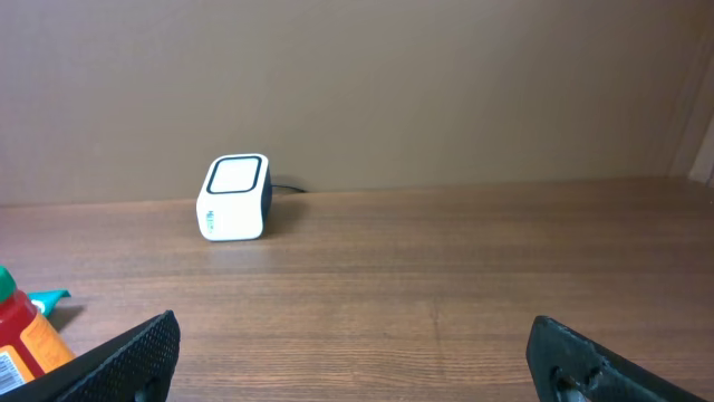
Which way should the camera pan to bring the pale green packet at pixel (x=52, y=295) to the middle of the frame: left or right? -> left
In a depth map coloured red for near and blue for far, would the red bottle at pixel (x=36, y=352) be redder than the pale green packet at pixel (x=52, y=295)? -> yes
To make the red bottle at pixel (x=36, y=352) as far from the camera as the pale green packet at pixel (x=52, y=295), which way would the red bottle at pixel (x=36, y=352) need to move, away from the camera or toward the camera? -> away from the camera
Would the right arm have the shorter reach to the pale green packet at pixel (x=52, y=295), if arms stood at the photo's left and right edges? -> no
